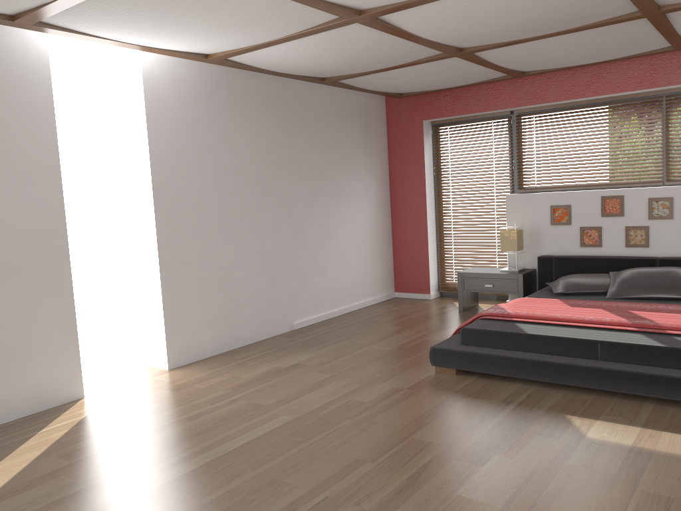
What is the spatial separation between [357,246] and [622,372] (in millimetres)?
3650

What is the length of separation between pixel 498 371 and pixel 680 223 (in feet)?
8.80

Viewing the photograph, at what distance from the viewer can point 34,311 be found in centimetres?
382

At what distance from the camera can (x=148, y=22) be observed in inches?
132

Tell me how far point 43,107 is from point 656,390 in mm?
4132

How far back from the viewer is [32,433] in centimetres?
348

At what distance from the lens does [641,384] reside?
3.37m

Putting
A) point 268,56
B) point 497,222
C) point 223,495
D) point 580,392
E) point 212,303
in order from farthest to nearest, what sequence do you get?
1. point 497,222
2. point 212,303
3. point 268,56
4. point 580,392
5. point 223,495

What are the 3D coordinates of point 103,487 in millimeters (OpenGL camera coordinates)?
(-1105, -1080, -2749)

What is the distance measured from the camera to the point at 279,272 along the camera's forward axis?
566 cm

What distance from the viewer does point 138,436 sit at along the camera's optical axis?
334 cm

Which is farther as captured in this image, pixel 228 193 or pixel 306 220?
pixel 306 220

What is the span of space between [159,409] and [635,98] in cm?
509

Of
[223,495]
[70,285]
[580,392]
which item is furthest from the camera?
[70,285]

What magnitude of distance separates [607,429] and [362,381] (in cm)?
160

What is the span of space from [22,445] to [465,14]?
11.8 ft

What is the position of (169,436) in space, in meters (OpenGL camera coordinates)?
(-0.96, -1.02, -3.31)

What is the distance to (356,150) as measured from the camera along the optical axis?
6650 mm

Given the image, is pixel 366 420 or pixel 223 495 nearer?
pixel 223 495

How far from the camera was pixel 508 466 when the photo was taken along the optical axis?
2.73 m

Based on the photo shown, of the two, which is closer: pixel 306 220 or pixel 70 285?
pixel 70 285

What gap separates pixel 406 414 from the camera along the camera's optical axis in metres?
3.44

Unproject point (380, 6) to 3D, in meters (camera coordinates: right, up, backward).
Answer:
(0.23, 1.47, -3.49)
